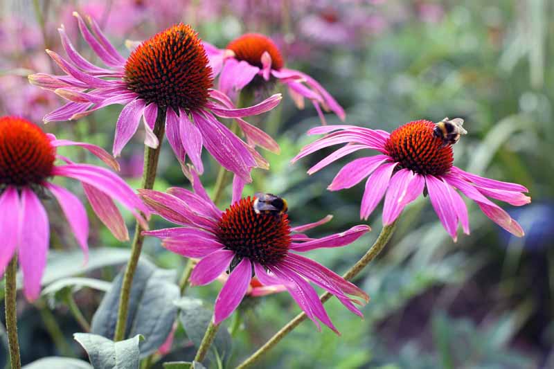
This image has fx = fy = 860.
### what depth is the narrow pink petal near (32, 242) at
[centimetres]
30.2

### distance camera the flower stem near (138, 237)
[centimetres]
37.6

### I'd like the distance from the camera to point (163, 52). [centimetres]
39.8

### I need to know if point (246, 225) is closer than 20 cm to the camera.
No

